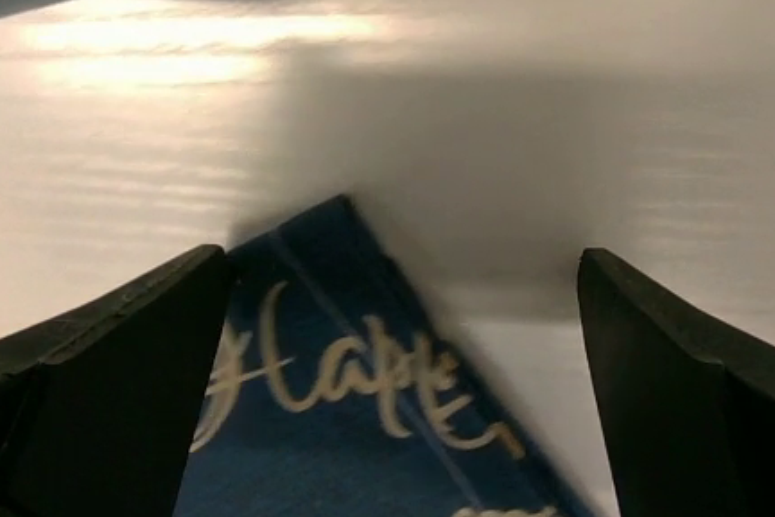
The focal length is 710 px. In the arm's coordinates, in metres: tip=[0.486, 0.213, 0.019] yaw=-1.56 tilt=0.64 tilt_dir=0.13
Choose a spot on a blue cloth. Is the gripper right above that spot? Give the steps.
Blue cloth: pixel (361, 476)
Spot straight below the gripper: (399, 264)
Error right in the picture ≈ -0.010 m
Error up in the picture ≈ -0.051 m
Picture right, in the arm's axes = (cos(yaw), sin(yaw)) = (cos(-1.56), sin(-1.56)) = (0.011, -1.000)
Picture up, in the arm's axes = (-sin(yaw), cos(yaw)) = (1.000, 0.011)
Move = error right · picture right + error up · picture up = -0.010 · (0.011, -1.000) + (-0.051) · (1.000, 0.011) = (-0.051, 0.009) m
New position = tip + move = (0.486, 0.213) + (-0.051, 0.009) = (0.435, 0.222) m
Distance to move = √((-0.051)² + 0.009²) = 0.052 m
Lined up (within 0.02 m)? 0.052 ≥ 0.02, so no
